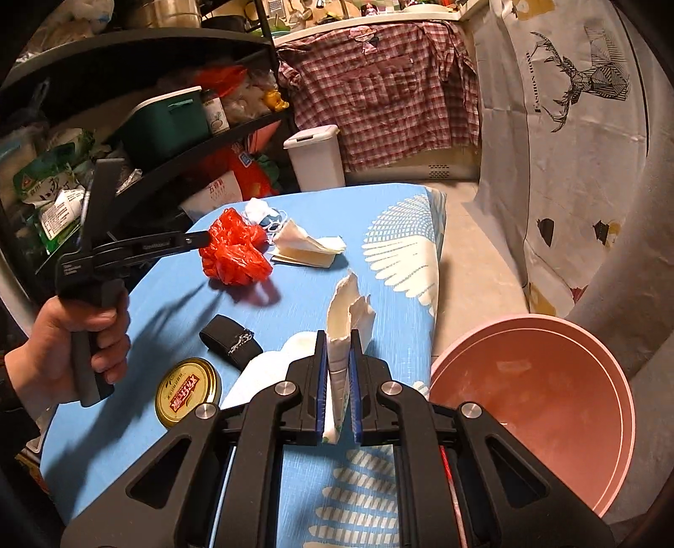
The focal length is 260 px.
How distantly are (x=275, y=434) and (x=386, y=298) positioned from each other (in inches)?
7.46

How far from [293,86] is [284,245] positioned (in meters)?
0.972

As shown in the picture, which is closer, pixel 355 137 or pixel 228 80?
pixel 228 80

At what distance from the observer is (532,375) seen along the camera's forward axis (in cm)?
23.3

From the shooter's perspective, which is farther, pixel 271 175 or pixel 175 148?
pixel 271 175

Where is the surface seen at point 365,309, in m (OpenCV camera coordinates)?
(0.017, 0.020, 0.152)

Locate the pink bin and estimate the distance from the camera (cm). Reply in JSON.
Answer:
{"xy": [535, 404], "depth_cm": 24.1}

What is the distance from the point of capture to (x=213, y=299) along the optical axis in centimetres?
28.7

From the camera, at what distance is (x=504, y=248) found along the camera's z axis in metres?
0.681

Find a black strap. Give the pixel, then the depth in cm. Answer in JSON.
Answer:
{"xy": [229, 342], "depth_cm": 19.5}

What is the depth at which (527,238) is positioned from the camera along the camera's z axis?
482 millimetres

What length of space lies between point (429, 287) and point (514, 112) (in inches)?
21.49

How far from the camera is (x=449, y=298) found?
61.5 cm

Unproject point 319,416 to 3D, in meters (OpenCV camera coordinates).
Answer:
(-0.005, 0.040, 0.067)

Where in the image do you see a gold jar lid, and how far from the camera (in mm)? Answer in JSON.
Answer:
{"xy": [187, 389], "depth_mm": 185}

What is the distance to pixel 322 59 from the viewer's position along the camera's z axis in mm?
793

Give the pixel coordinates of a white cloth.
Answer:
(269, 371)

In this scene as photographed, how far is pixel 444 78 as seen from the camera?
0.711 meters

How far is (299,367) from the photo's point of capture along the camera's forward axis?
0.291 ft

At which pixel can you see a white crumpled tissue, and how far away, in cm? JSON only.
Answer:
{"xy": [347, 320], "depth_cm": 12.9}

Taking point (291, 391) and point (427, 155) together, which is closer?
point (291, 391)

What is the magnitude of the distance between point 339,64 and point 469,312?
103.5cm
